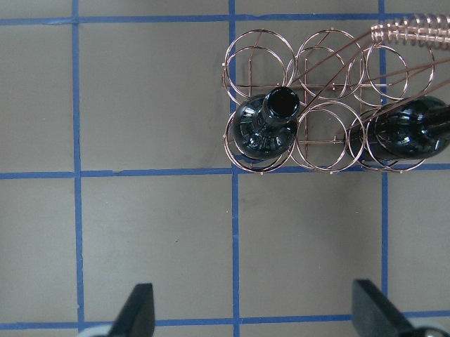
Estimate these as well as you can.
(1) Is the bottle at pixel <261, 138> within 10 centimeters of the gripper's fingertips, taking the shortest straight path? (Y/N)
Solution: N
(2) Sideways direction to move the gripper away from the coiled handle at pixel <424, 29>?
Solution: left
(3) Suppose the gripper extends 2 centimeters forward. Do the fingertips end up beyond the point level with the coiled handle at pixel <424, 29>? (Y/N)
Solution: N
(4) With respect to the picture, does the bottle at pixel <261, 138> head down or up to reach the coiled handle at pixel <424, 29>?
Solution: up
